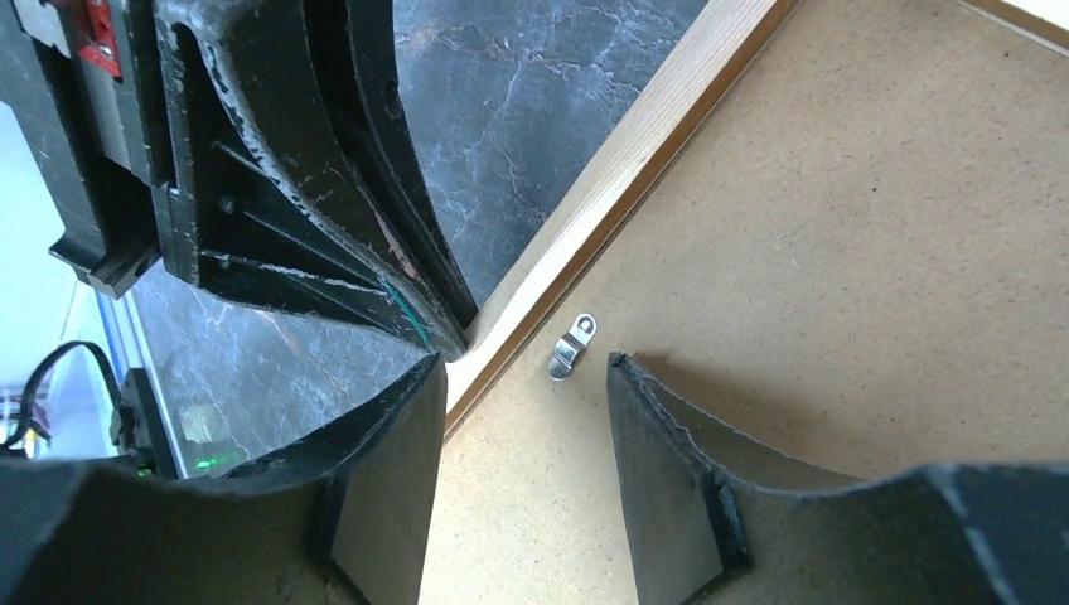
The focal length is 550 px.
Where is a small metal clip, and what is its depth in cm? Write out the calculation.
Location: (572, 343)
Endpoints: (551, 378), (589, 315)
Span in the image = sqrt((589 - 551)^2 + (378 - 315)^2) = 74 px
Physical span ≈ 2.3 cm
Depth = focal length * physical span / span in the image = 550 * 2.3 / 74 = 17.1 cm
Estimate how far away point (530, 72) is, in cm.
19.2
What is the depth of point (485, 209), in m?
0.203
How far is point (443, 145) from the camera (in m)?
0.219
